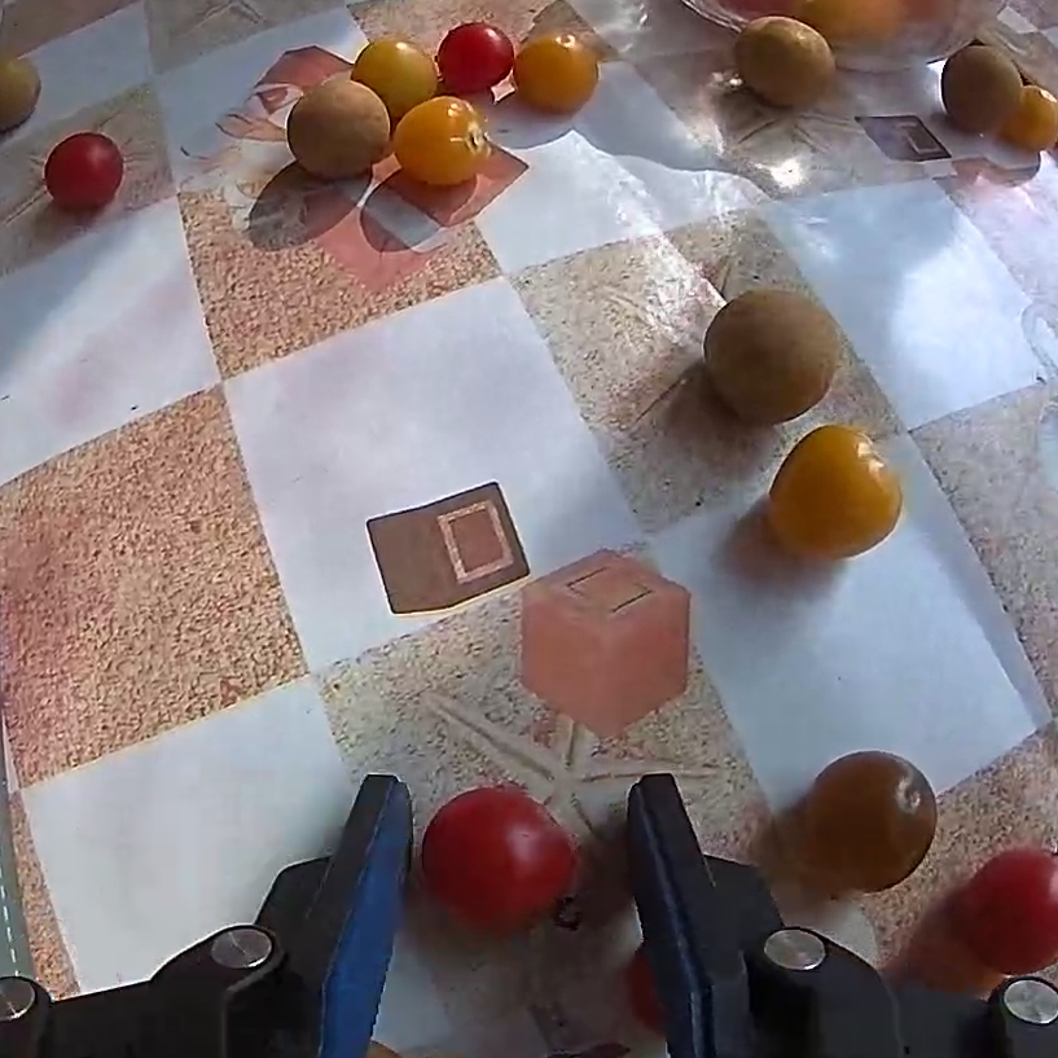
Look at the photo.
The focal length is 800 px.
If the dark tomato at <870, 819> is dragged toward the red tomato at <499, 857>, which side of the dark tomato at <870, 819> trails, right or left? right
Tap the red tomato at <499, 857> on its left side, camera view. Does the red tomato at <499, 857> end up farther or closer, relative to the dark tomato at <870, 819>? closer
